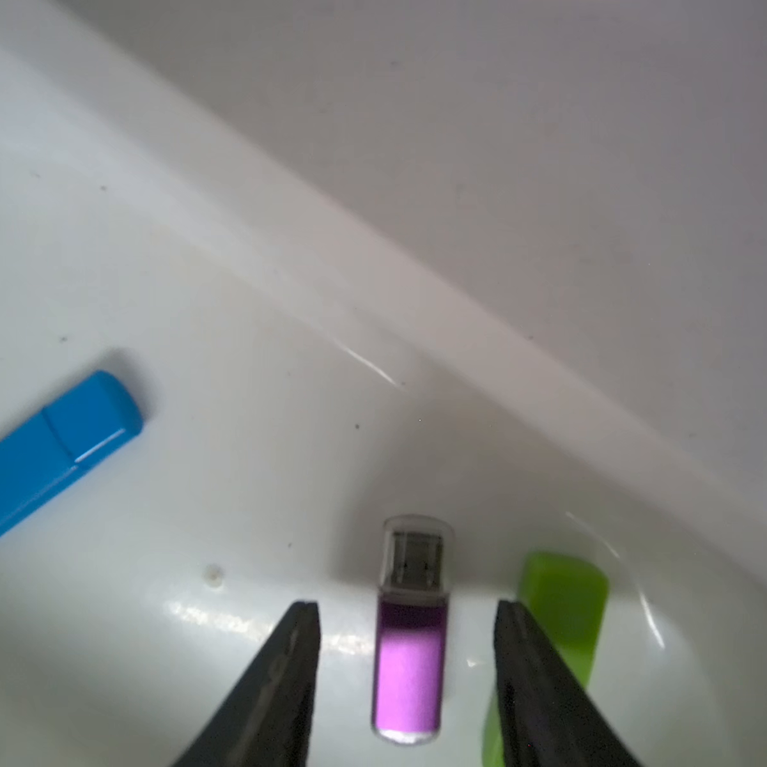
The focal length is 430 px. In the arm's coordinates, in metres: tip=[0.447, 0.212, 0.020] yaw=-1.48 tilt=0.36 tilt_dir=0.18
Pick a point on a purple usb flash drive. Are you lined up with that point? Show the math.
Purple usb flash drive: pixel (408, 665)
Spot straight below the gripper: (397, 607)
Error right in the picture ≈ 0.003 m
Error up in the picture ≈ -0.012 m
Picture right, in the arm's axes = (cos(yaw), sin(yaw)) = (cos(-1.48), sin(-1.48)) = (0.091, -0.996)
Picture up, in the arm's axes = (-sin(yaw), cos(yaw)) = (0.996, 0.091)
Move = error right × picture right + error up × picture up = 0.003 × (0.091, -0.996) + (-0.012) × (0.996, 0.091) = (-0.012, -0.004) m
Target = tip + move = (0.447, 0.212) + (-0.012, -0.004) = (0.435, 0.208) m
Length of the move = √((-0.012)² + (-0.004)²) = 0.013 m
Lined up (within 0.02 m)? 0.013 < 0.02, so yes
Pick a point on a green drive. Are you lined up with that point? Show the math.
Green drive: pixel (564, 612)
Spot straight below the gripper: (397, 607)
Error right in the picture ≈ 0.039 m
Error up in the picture ≈ 0.000 m
Picture right, in the arm's axes = (cos(yaw), sin(yaw)) = (cos(-1.48), sin(-1.48)) = (0.091, -0.996)
Picture up, in the arm's axes = (-sin(yaw), cos(yaw)) = (0.996, 0.091)
Move = error right × picture right + error up × picture up = 0.039 × (0.091, -0.996) + 0.000 × (0.996, 0.091) = (0.004, -0.039) m
Target = tip + move = (0.447, 0.212) + (0.004, -0.039) = (0.451, 0.173) m
Length of the move = √(0.004² + (-0.039)²) = 0.039 m
Lined up (within 0.02 m)? 0.039 ≥ 0.02, so no
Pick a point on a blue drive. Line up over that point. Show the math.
Blue drive: pixel (41, 459)
Spot straight below the gripper: (397, 607)
Error right in the picture ≈ -0.085 m
Error up in the picture ≈ 0.032 m
Picture right, in the arm's axes = (cos(yaw), sin(yaw)) = (cos(-1.48), sin(-1.48)) = (0.091, -0.996)
Picture up, in the arm's axes = (-sin(yaw), cos(yaw)) = (0.996, 0.091)
Move = error right × picture right + error up × picture up = -0.085 × (0.091, -0.996) + 0.032 × (0.996, 0.091) = (0.024, 0.088) m
Target = tip + move = (0.447, 0.212) + (0.024, 0.088) = (0.471, 0.300) m
Length of the move = √(0.024² + 0.088²) = 0.091 m
Lined up already (within 0.02 m)? 0.091 ≥ 0.02, so no
